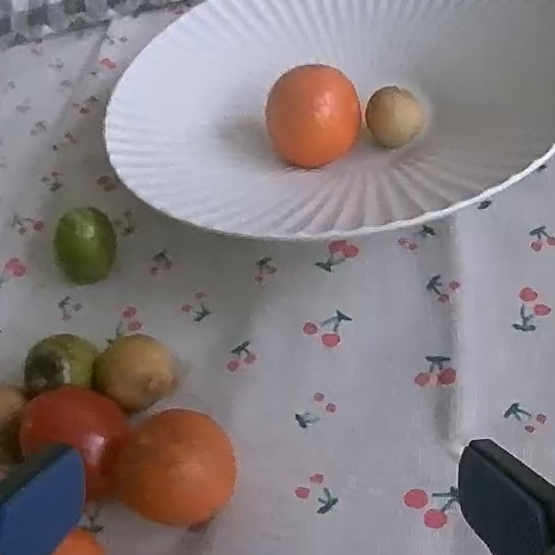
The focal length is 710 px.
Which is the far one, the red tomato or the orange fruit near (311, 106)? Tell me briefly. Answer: It's the orange fruit.
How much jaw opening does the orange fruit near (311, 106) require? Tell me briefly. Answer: About 4.0 centimetres, judging by the image.
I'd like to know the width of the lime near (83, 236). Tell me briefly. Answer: That'd be about 2.7 centimetres.
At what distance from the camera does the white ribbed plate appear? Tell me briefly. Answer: 29.7 centimetres, roughly.
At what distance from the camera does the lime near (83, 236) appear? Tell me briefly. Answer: Somewhere near 28.6 centimetres.
